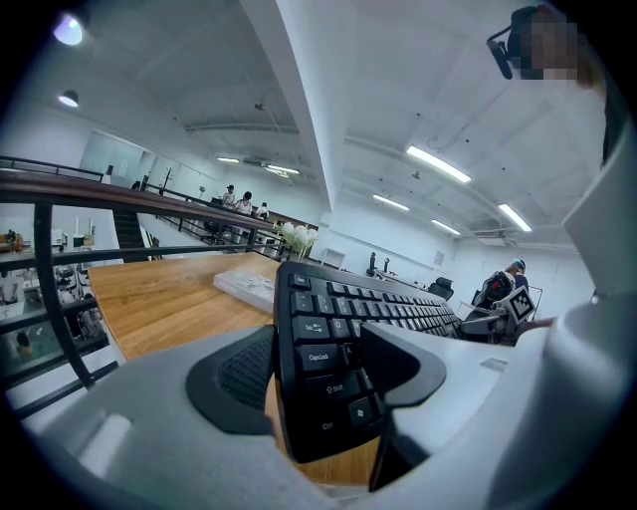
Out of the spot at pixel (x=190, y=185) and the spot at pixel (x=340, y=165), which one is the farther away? spot at pixel (x=190, y=185)
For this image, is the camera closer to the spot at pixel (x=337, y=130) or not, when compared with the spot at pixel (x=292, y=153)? yes
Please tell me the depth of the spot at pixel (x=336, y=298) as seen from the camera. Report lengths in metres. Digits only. 0.13
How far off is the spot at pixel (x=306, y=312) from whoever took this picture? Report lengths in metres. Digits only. 0.11
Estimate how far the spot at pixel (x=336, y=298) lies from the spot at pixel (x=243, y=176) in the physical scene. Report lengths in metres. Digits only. 7.21
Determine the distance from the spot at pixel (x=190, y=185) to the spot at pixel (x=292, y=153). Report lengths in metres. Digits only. 4.17
